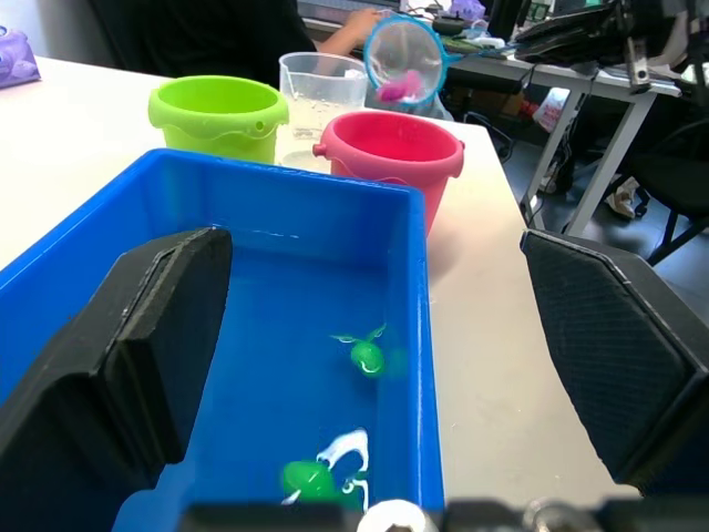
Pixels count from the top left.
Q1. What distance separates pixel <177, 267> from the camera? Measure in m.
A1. The camera is separated from pixel <177, 267> by 0.069 m.

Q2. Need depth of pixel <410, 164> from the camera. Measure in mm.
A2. The z-distance from the camera to pixel <410, 164> is 305 mm.

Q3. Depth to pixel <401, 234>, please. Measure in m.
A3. The depth of pixel <401, 234> is 0.277 m.

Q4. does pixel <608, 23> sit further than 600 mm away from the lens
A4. No.

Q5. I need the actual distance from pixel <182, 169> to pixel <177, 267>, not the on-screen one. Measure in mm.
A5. Between pixel <182, 169> and pixel <177, 267>, the distance is 255 mm.

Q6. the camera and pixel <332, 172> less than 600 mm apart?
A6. Yes.

